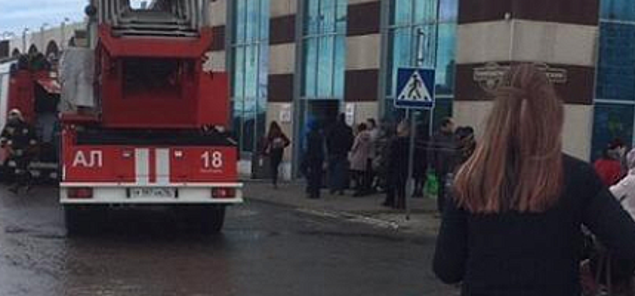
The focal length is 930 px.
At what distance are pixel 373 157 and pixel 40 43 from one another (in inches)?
2401

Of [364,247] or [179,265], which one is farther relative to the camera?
[364,247]

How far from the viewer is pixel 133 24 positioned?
13.4 meters

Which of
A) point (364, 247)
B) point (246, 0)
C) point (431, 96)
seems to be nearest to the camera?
point (364, 247)

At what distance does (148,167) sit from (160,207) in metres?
4.43

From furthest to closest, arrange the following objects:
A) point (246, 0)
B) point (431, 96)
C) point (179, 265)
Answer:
1. point (246, 0)
2. point (431, 96)
3. point (179, 265)

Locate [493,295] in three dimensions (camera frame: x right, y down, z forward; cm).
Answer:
(57, 47, 296)

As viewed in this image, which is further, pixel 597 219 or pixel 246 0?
pixel 246 0

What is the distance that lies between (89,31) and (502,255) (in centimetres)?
1179

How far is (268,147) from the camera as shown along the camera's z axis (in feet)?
74.9

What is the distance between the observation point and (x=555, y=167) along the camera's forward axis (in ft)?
9.53

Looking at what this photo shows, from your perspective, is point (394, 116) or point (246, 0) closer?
point (394, 116)

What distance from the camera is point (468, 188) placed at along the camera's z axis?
298cm

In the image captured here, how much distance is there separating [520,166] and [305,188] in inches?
762

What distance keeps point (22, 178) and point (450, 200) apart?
64.8 ft

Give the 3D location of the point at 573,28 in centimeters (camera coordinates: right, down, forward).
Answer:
(515, -240, 1839)

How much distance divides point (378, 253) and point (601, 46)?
912 cm

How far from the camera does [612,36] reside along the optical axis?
62.5ft

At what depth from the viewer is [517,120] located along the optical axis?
2955mm

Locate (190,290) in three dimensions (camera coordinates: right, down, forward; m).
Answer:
(-1.26, 1.42, 9.26)

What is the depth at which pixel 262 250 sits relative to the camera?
12203 mm

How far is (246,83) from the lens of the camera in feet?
95.0

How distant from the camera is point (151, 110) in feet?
44.9
